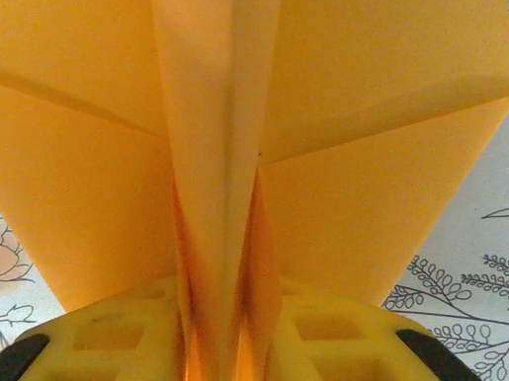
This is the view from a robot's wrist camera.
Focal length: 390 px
Prompt: What is the fingertip distance to the yellow-orange paper plane at (45, 144)? Round it. Reply in plain English.
Response: Around 2 in, I'd say.

